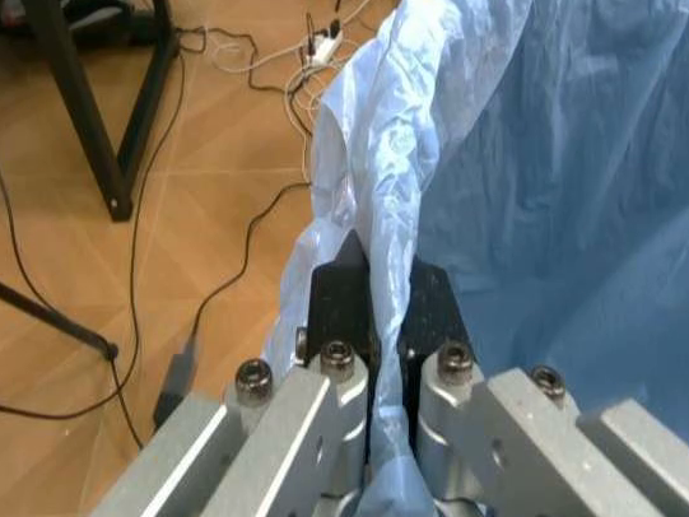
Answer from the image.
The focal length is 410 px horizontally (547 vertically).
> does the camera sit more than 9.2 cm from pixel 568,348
Yes.
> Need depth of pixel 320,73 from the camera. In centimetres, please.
The distance between the lens and pixel 320,73 is 163.0 cm.
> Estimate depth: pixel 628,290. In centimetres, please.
The distance between the lens and pixel 628,290 is 18.9 cm.
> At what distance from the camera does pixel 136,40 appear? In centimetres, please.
The picture puts pixel 136,40 at a depth of 164.0 cm.
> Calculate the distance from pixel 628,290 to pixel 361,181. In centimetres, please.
Pixel 628,290 and pixel 361,181 sit about 15.1 cm from each other.
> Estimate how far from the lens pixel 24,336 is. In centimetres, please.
The estimated depth of pixel 24,336 from the camera is 100.0 cm.
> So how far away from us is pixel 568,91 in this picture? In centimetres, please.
Looking through the camera, pixel 568,91 is about 16.6 cm away.
